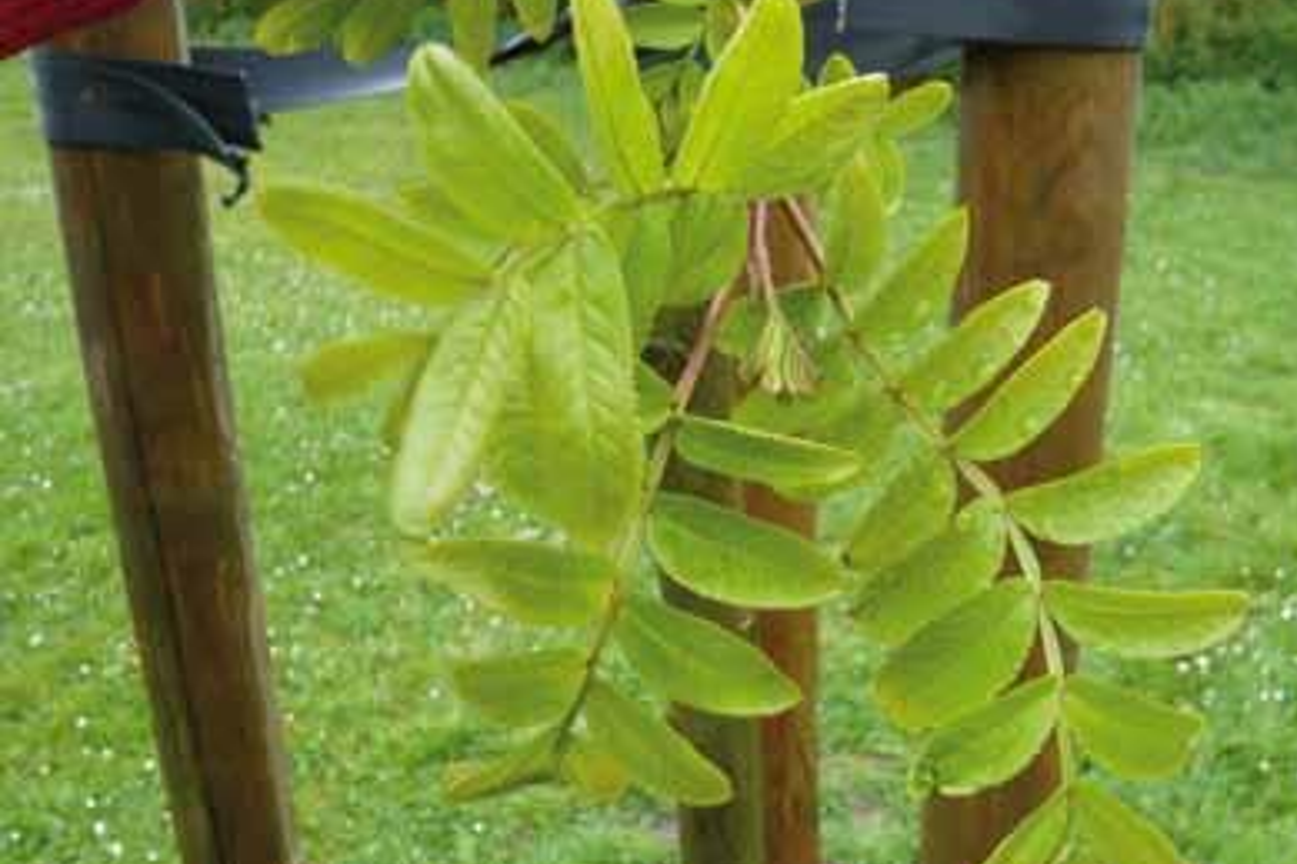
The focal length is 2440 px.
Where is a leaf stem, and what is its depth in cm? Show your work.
Location: (951, 458)
Edge pixels: (791, 198), (1071, 778)
Size in the image = sqrt((1071 - 791)**2 + (778 - 198)**2) = 644 px
Real size ~ 15.3 cm
Distance = focal length * real size / size in the image = 2440 * 15.3 / 644 = 58.0 cm
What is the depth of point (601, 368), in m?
0.459
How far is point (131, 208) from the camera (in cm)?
106.2
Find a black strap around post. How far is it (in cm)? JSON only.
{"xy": [865, 28], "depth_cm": 83.9}
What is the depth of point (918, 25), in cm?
83.8
